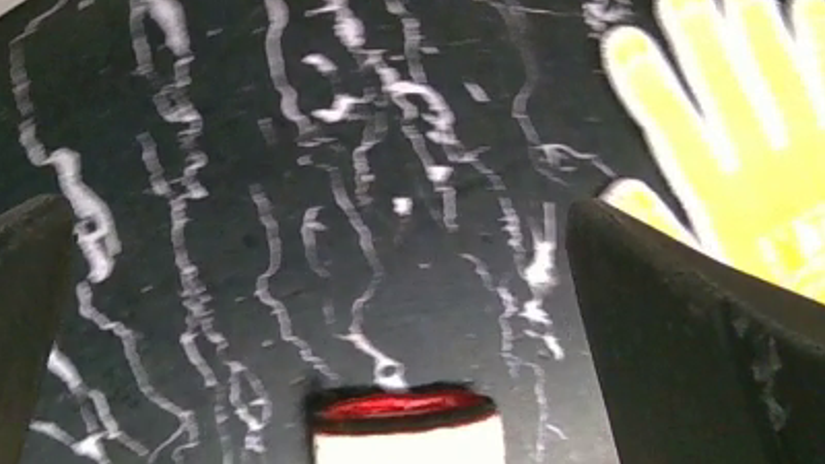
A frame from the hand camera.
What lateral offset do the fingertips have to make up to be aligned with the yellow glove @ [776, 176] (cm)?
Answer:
20.6 to the right
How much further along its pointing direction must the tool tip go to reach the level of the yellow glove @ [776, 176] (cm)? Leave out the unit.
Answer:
13.4
